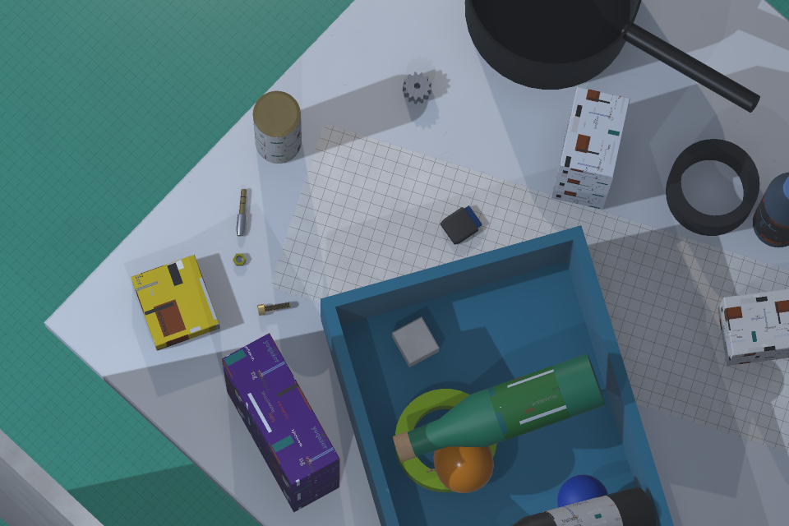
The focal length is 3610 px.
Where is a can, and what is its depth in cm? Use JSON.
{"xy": [277, 126], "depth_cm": 400.0}
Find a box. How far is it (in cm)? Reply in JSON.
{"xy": [590, 148], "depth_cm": 397.2}
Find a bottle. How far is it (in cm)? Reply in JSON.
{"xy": [509, 409], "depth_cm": 392.4}
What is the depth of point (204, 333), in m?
4.08
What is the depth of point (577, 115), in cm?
397.9
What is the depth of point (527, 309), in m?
4.10
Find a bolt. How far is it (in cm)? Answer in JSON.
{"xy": [272, 307], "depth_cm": 408.6}
